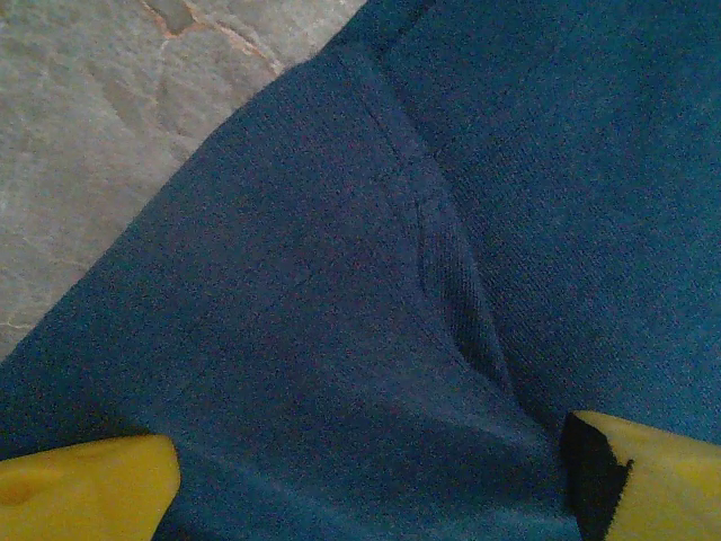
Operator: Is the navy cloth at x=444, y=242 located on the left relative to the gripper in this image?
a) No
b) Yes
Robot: a
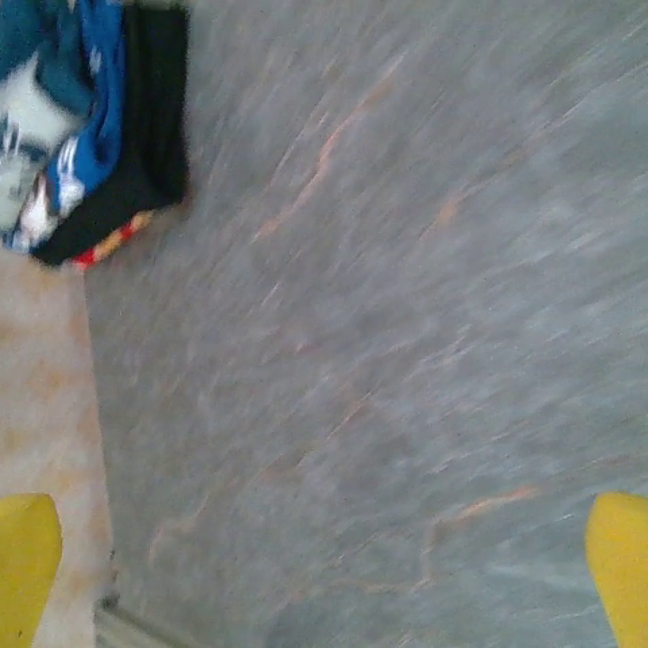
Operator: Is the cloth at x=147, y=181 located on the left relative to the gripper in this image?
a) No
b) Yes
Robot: b
